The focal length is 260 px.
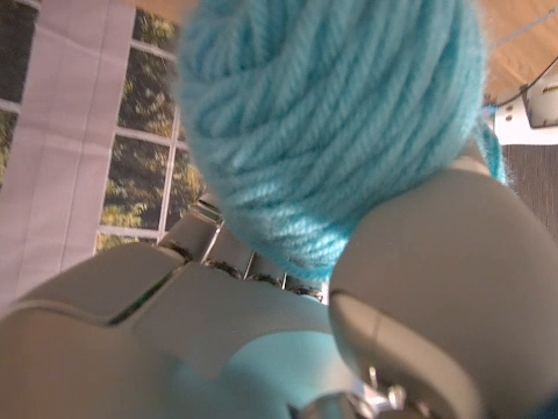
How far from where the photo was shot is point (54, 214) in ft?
1.764

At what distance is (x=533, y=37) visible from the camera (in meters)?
0.573

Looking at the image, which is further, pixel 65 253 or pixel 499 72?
pixel 499 72

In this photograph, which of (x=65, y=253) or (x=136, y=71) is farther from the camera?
(x=136, y=71)

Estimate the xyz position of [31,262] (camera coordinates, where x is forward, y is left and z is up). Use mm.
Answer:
(518, 462, -93)

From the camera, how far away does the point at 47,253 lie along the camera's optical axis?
1.729 ft

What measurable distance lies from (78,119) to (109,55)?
0.500 ft

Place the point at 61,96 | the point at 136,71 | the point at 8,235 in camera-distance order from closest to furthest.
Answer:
the point at 8,235 < the point at 61,96 < the point at 136,71

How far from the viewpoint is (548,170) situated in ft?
4.865

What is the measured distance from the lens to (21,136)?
53.4 centimetres

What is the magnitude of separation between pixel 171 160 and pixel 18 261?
324 millimetres

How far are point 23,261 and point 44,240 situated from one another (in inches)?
1.77

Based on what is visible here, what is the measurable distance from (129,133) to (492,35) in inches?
33.63

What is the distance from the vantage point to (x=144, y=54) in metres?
0.638

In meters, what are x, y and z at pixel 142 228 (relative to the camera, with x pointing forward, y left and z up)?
(0.591, 0.298, -0.040)

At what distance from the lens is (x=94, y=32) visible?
0.603 metres

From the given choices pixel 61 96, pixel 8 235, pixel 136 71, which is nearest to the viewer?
pixel 8 235

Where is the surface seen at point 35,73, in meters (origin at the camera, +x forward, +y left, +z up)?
(0.554, 0.476, 0.245)

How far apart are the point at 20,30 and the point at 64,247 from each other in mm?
396

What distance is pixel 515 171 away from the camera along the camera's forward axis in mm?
1617

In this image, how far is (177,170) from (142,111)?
141mm

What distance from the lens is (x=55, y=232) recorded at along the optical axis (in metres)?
0.535

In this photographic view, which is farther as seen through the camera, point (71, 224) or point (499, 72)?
point (499, 72)
